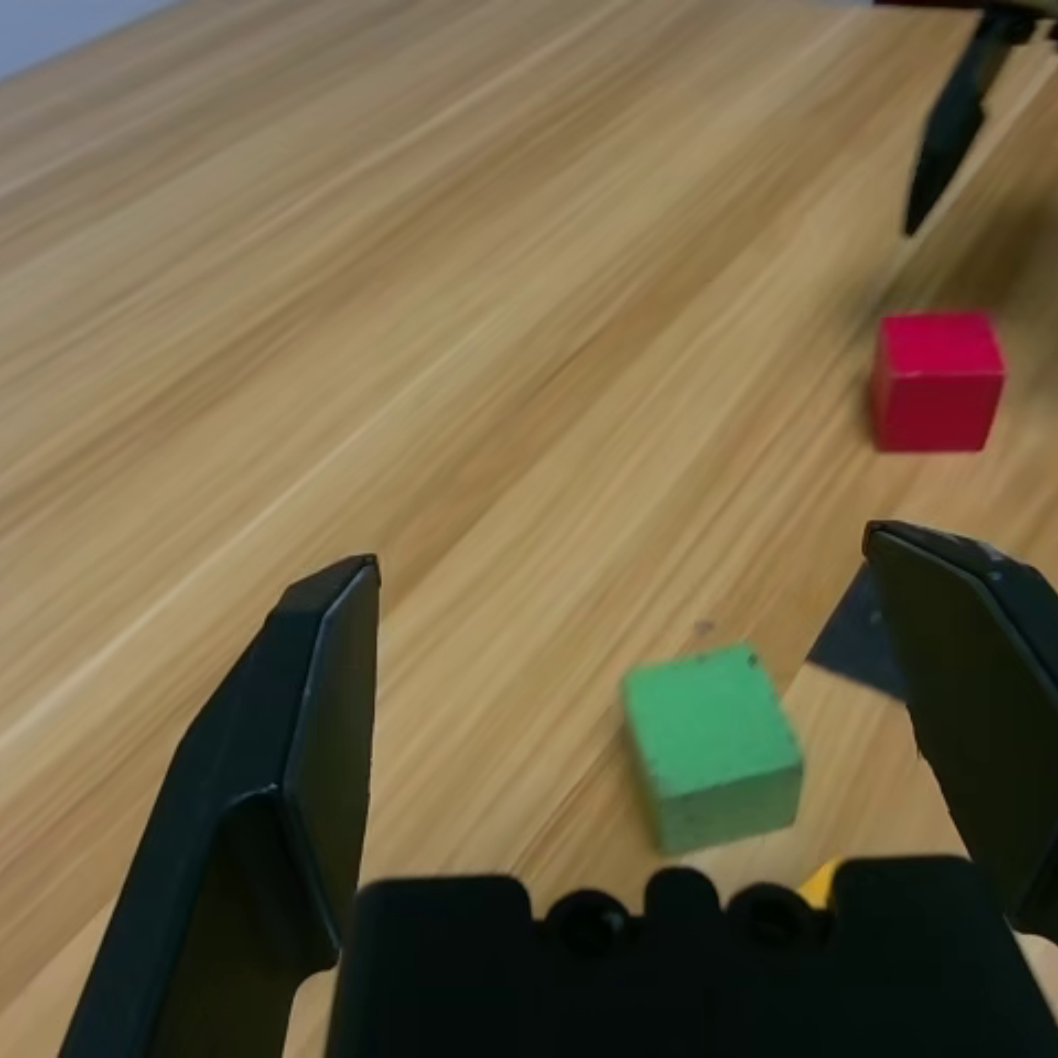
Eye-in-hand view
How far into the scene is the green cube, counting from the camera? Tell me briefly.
It's roughly 9.1 inches from the lens.
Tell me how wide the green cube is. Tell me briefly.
About 1.7 inches.
